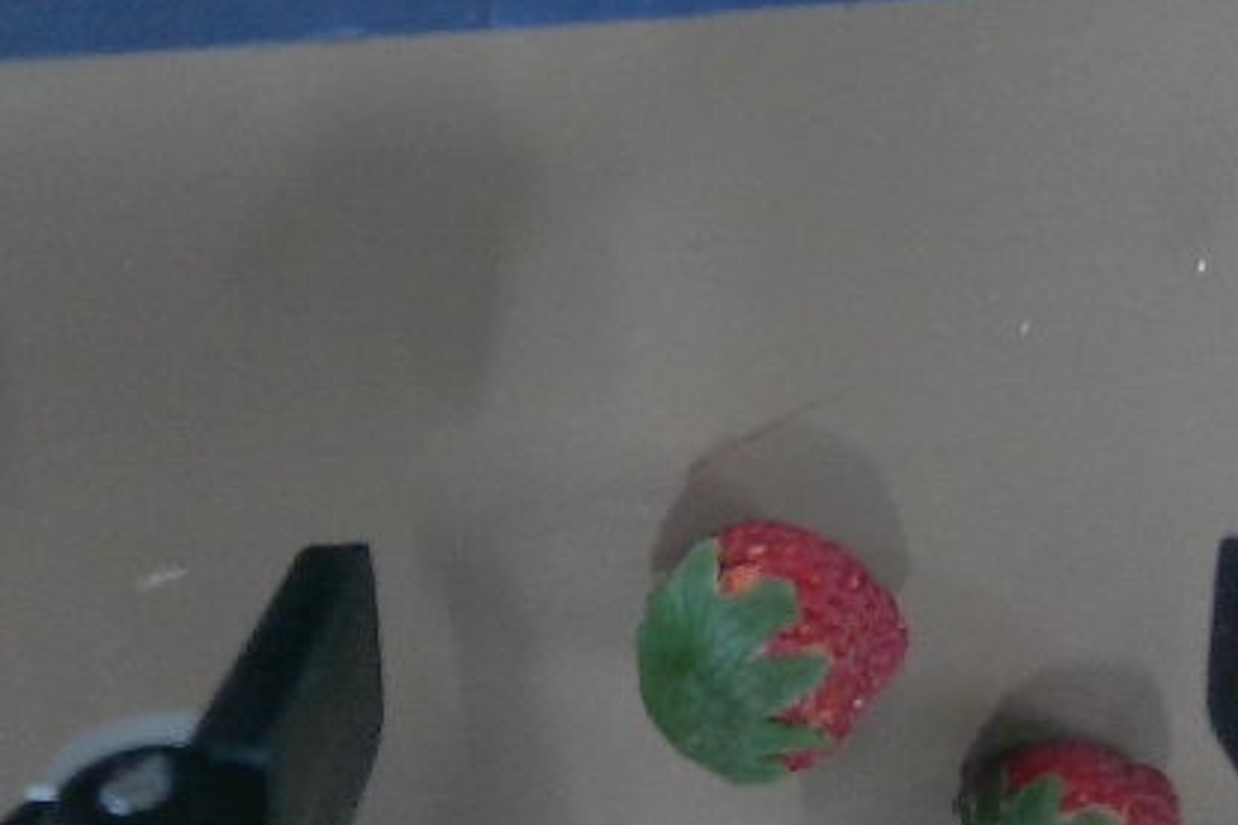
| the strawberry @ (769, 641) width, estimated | 1.1 inches |
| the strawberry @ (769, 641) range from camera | 6.5 inches |
